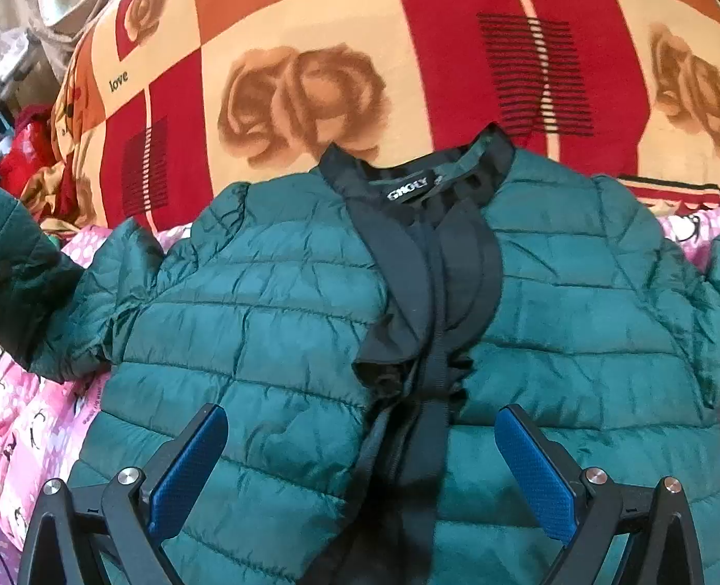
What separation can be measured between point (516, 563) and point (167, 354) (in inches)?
9.23

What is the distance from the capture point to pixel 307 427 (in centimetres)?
14.5

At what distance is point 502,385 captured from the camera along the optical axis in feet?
0.47

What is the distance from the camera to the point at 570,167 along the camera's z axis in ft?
0.80

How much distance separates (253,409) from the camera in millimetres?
153

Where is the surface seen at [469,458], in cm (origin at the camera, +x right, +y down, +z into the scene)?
(4.9, 7.3, 12.2)

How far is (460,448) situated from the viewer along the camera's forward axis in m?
0.13

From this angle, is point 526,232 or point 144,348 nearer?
point 144,348

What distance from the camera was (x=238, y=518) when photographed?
11.4 cm

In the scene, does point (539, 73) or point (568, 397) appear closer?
point (568, 397)

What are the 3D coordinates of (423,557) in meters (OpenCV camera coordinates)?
(0.026, 0.107, 0.094)

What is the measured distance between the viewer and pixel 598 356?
0.15 m

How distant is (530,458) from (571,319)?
12.8 cm

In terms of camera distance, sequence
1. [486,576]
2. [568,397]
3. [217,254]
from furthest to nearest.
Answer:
[217,254] > [568,397] > [486,576]

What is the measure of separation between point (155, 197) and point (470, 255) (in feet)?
1.38

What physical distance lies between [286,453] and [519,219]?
22.8 cm

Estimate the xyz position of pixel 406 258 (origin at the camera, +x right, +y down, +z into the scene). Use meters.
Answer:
(0.030, -0.022, 0.206)

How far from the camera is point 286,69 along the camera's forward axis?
27.9cm

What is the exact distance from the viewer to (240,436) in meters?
0.14

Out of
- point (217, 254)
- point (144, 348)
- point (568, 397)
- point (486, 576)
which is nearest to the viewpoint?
point (486, 576)

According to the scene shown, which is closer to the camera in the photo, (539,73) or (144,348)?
(144,348)

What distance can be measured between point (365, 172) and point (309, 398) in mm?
200

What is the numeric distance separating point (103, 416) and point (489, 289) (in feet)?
0.95
